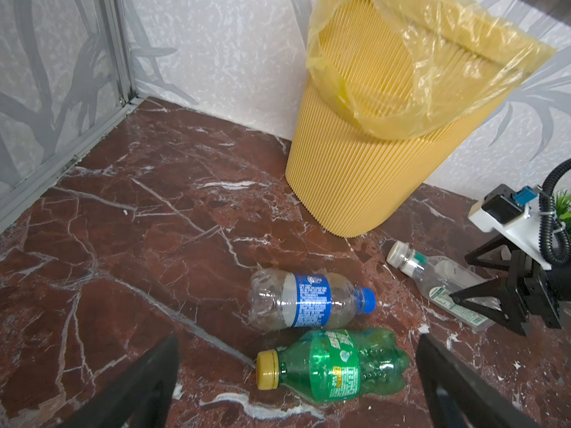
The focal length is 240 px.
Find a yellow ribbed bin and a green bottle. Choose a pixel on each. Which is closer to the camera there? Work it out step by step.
Yellow ribbed bin: at (353, 174), depth ≈ 32.7 cm
Green bottle: at (339, 364), depth ≈ 22.8 cm
Comparison: 22.8 < 32.7
Closer: green bottle
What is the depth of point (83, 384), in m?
0.21
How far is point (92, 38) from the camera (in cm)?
42.7
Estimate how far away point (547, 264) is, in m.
0.27
